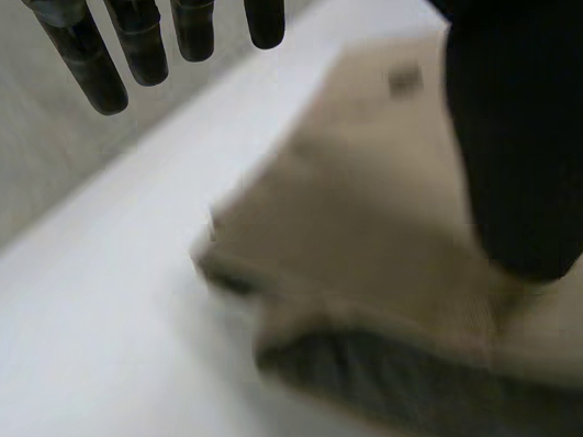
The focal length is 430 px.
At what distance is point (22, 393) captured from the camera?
0.897 feet

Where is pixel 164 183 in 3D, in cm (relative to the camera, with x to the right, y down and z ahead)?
(-13.1, -3.6, 43.9)

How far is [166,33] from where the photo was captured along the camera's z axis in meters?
0.624

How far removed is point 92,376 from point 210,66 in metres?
0.543

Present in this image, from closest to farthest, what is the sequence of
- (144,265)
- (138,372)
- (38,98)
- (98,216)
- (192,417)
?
(192,417), (138,372), (144,265), (98,216), (38,98)

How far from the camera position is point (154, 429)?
202 mm

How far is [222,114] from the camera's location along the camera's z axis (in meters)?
0.526

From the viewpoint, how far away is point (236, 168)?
0.380m

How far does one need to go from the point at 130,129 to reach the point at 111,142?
0.033 metres

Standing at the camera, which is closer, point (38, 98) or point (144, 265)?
point (144, 265)

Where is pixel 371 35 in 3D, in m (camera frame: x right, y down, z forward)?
(0.089, -0.204, 0.478)

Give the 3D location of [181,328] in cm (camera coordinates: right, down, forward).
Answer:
(-6.4, 6.4, 25.0)

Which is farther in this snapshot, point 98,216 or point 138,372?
point 98,216

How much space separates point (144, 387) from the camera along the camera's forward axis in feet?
0.746

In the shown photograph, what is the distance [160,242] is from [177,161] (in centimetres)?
15.6

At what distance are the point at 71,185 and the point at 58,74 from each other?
0.149 meters

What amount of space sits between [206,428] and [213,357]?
39 mm

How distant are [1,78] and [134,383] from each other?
47.3 centimetres

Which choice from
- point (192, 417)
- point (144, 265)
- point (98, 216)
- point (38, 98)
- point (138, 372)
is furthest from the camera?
point (38, 98)

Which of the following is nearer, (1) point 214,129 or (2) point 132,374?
(2) point 132,374

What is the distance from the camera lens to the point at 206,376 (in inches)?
8.42

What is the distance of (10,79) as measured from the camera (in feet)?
1.709

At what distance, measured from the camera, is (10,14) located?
50.7cm
